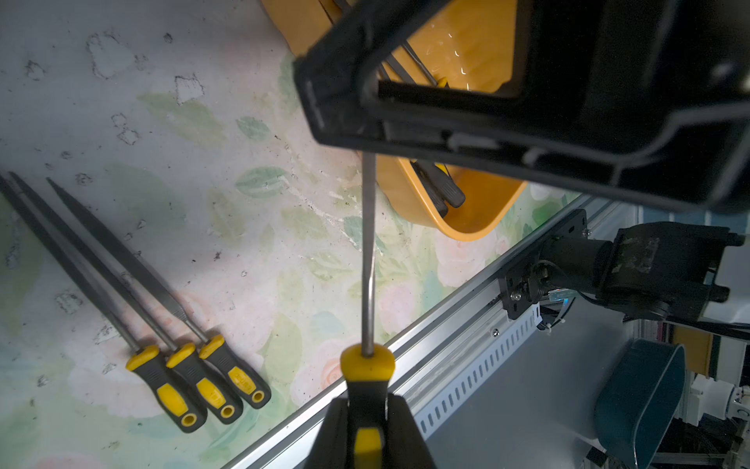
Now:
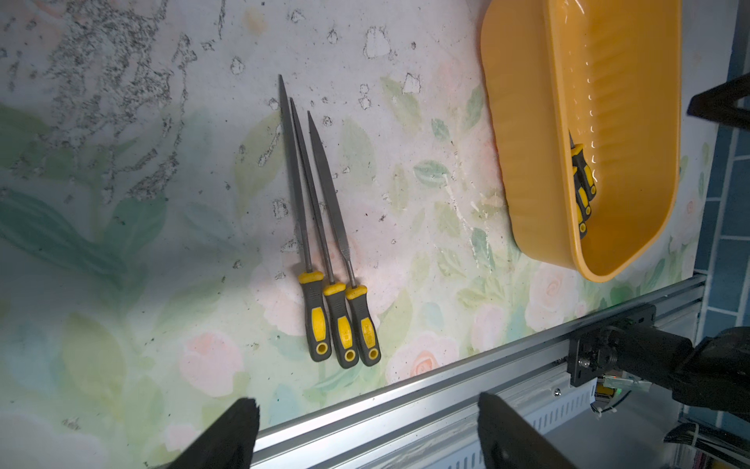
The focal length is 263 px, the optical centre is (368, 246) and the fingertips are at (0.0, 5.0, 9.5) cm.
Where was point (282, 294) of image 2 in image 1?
[122, 384]
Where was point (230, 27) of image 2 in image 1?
out of view
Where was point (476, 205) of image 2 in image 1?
[338, 193]
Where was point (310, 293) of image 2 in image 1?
[149, 374]
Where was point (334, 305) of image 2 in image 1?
[186, 373]
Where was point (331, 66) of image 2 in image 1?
[54, 109]
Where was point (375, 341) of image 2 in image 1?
[255, 383]
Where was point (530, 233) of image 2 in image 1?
[401, 206]
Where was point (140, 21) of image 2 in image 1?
out of view
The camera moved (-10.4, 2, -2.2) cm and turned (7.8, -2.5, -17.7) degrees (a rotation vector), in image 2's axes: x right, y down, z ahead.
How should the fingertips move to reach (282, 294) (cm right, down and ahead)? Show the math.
Match in image 1: (122, 384)
Lens distortion: small
Corrected for the turn = (122, 384) rotated by (-7.8, 2.5, 17.7) degrees = (93, 341)
Shift in x = 93 − 282 = -189 px
Pixels from centre = 93 − 368 = -275 px
Depth = (focal length × move right − pixels from centre × move ahead) ÷ shift = (263 × (-10.4) − (-275) × (-2.2)) ÷ (-189) = (-2735.2 − 605) ÷ (-189) = -3340.2 ÷ (-189) = 17.7 cm
Right of the camera ≈ -5.7 cm
Down from the camera ≈ 3.0 cm
Offset = (right, down, depth) − fingertips = (-5.7, 3.0, 17.7) − (0.0, 5.0, 9.5) = (-5.7, -2.0, 8.2) cm
Would the fingertips close on that exact spot? no
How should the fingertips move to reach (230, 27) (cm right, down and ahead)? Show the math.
Match in image 1: out of view, so can't triangulate
Estimated depth ≈ 14.6 cm
Right of the camera ≈ -7.6 cm
Down from the camera ≈ -11.4 cm
Offset = (right, down, depth) − fingertips = (-7.6, -11.4, 14.6) − (0.0, 5.0, 9.5) = (-7.6, -16.4, 5.1) cm
Would the fingertips close on that exact spot? no
